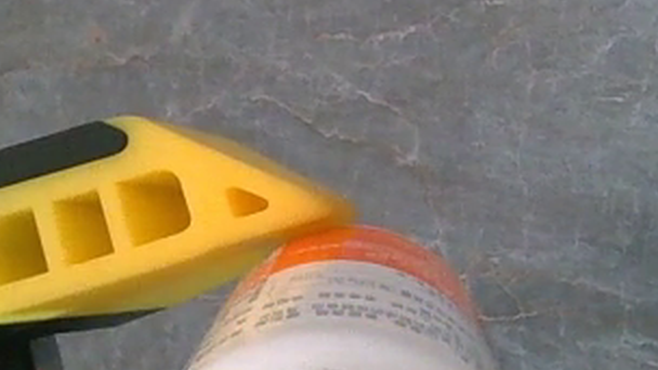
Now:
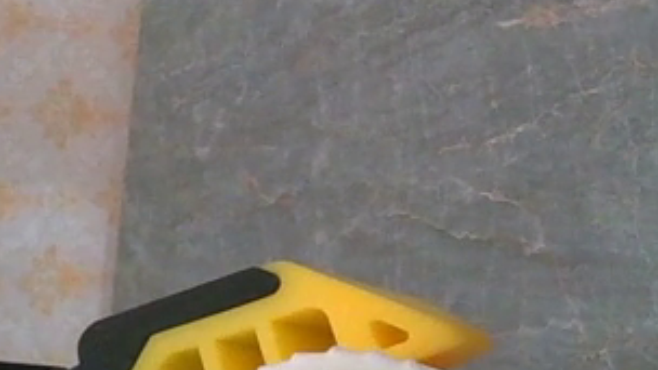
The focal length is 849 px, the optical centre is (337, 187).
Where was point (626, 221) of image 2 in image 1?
[509, 147]
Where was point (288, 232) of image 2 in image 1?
[137, 98]
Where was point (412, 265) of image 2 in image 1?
[271, 156]
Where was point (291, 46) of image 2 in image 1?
out of view
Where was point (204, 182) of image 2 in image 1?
[44, 27]
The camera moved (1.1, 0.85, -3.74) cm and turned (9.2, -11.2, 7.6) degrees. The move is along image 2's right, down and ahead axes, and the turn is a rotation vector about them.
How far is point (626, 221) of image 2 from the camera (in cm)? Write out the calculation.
Match in image 1: (509, 147)
Lens distortion: small
With the camera's turn undone = (509, 147) rotated by (-9.2, 11.2, -7.6) degrees = (694, 250)
Shift in x = 694 - 626 = 68 px
Pixels from centre = 694 - 337 = 357 px
Depth = (focal length * move right - pixels from centre * move ahead) / shift = (849 * 1.1 - 357 * (-3.74)) / 68 = (933.9 - (-1335.18)) / 68 = 2269.08 / 68 = 33.4 cm
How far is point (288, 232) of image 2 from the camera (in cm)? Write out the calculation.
Match in image 1: (137, 98)
Lens distortion: small
With the camera's turn undone = (137, 98) rotated by (-9.2, 11.2, -7.6) degrees = (306, 251)
Shift in y = 251 - 232 = 19 px
Pixels from centre = 251 - 187 = 64 px
Depth = (focal length * move down - pixels from centre * move ahead) / shift = (849 * 0.85 - 64 * (-3.74)) / 19 = (721.65 - (-239.36)) / 19 = 961.01 / 19 = 50.6 cm
